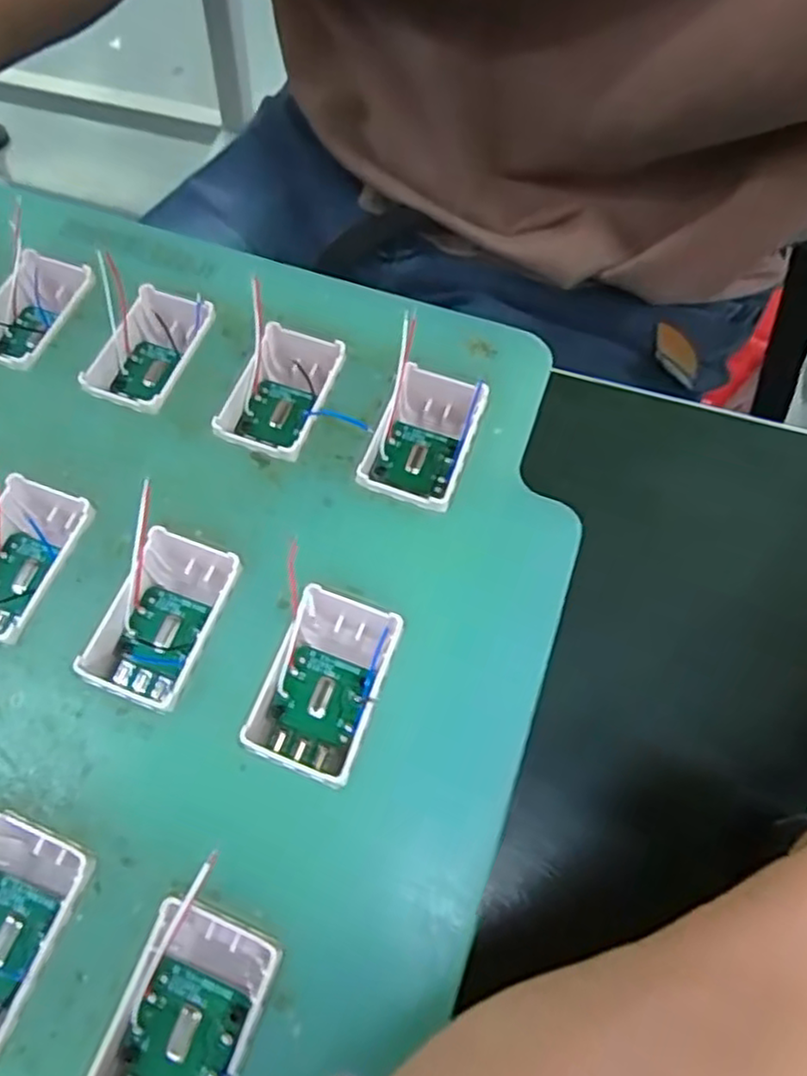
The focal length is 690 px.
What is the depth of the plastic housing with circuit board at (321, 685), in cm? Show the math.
Edge pixels: (354, 599), (290, 766)
Actual size ≈ 3.2 cm
Size in pixels = √((354 − 290)² + (766 − 599)²) = 179 px
Distance = focal length × actual size ÷ size in pixels = 690 × 3.2 ÷ 179 = 12.3 cm
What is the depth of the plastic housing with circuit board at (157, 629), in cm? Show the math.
Edge pixels: (194, 541), (118, 696)
Actual size ≈ 3.3 cm
Size in pixels = √((194 − 118)² + (696 − 541)²) = 173 px
Distance = focal length × actual size ÷ size in pixels = 690 × 3.3 ÷ 173 = 13.2 cm
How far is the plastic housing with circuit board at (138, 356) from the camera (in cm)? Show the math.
Edge pixels: (179, 296), (114, 401)
Actual size ≈ 2.8 cm
Size in pixels = √((179 − 114)² + (401 − 296)²) = 123 px
Distance = focal length × actual size ÷ size in pixels = 690 × 2.8 ÷ 123 = 15.7 cm
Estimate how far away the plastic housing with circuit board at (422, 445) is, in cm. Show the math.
Edge pixels: (444, 376), (399, 499)
Actual size ≈ 2.8 cm
Size in pixels = √((444 − 399)² + (499 − 376)²) = 131 px
Distance = focal length × actual size ÷ size in pixels = 690 × 2.8 ÷ 131 = 14.7 cm
